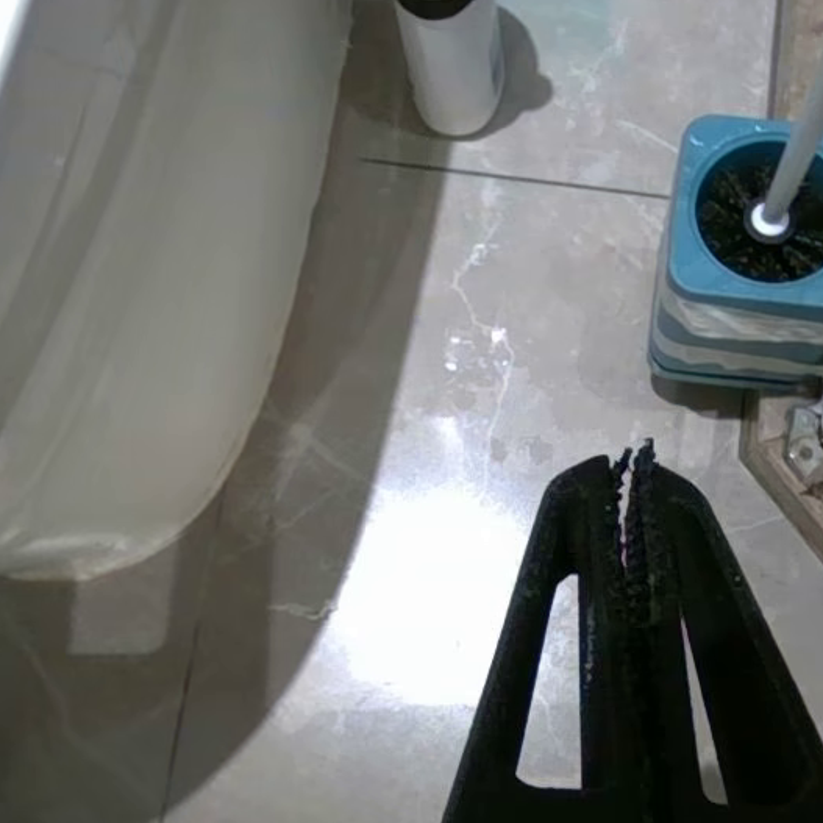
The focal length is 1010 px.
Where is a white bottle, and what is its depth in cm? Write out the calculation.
Position in the image: (434, 42)
Edges: (407, 61), (499, 44)
Apparent size = sqrt((499 - 407)**2 + (61 - 44)**2) = 94 px
True size ~ 5.8 cm
Depth = focal length * true size / apparent size = 1010 * 5.8 / 94 = 62.3 cm
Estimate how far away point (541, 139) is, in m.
0.700
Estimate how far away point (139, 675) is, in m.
0.651
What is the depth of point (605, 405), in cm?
67.2
